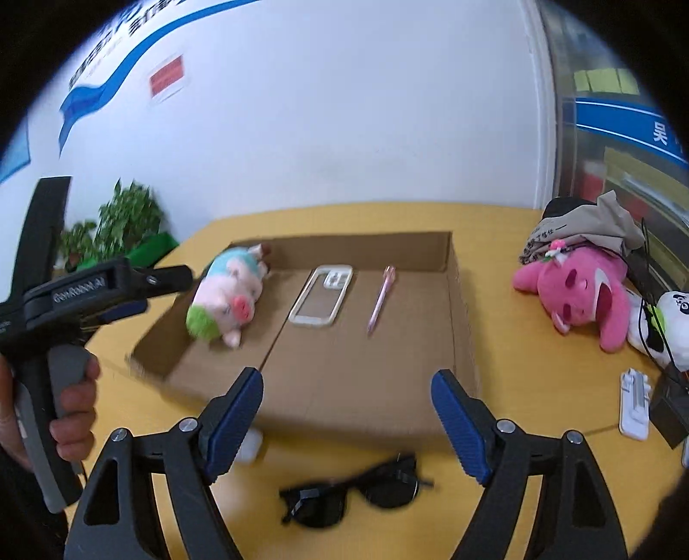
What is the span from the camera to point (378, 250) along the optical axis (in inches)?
18.59

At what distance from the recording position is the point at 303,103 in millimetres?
694

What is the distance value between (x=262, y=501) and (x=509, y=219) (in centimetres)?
87.1

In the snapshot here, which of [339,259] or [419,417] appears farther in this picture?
[339,259]

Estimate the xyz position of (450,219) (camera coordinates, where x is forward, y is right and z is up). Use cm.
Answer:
(69.3, 29.6, 22.2)

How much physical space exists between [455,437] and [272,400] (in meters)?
0.268

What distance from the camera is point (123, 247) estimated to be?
3.223 feet

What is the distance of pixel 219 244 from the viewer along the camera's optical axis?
0.782 m

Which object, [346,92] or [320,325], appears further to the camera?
[346,92]

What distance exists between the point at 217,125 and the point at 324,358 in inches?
38.13

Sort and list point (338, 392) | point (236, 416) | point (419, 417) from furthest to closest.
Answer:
point (338, 392), point (419, 417), point (236, 416)

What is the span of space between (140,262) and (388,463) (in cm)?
132.9

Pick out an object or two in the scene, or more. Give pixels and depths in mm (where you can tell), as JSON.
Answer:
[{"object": "pink plush", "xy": [577, 293]}, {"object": "small white case", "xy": [251, 446], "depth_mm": 241}, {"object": "panda plush", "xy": [663, 328]}, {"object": "white stand", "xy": [634, 403]}, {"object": "white phone case", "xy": [321, 295], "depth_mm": 459}, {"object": "pig plush", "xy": [226, 300], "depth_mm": 352}]

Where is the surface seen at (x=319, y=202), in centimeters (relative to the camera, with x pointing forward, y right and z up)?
(91.9, -9.9, 34.6)

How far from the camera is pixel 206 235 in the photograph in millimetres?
885

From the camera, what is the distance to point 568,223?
1.167ft

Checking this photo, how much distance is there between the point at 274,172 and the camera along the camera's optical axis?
34.35 inches

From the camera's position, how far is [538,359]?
290mm
